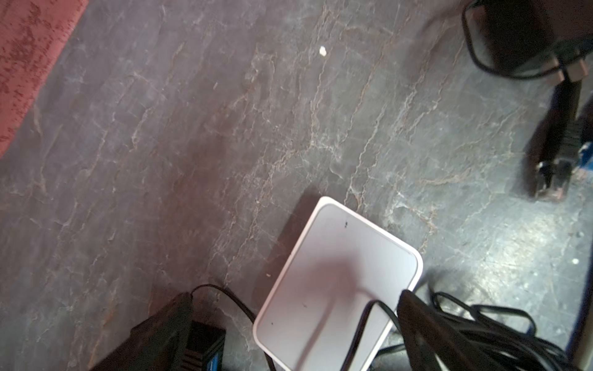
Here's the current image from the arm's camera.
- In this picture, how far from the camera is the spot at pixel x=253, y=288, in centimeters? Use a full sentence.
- From where the picture was taken, the spot at pixel x=253, y=288 is about 16.6 cm away.
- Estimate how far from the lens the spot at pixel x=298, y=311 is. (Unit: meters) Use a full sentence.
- The spot at pixel x=298, y=311 has a depth from the camera of 0.135 m.
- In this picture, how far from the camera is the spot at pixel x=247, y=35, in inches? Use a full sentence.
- Seen from the camera, the spot at pixel x=247, y=35 lies at a depth of 7.3 in.
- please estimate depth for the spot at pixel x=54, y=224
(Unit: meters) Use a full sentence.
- In this image, the depth of the spot at pixel x=54, y=224 is roughly 0.230 m.
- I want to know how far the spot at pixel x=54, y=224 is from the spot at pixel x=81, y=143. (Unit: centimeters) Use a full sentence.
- The straight-line distance between the spot at pixel x=54, y=224 and the spot at pixel x=81, y=143 is 8.8 cm.
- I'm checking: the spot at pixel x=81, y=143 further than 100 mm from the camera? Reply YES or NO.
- YES
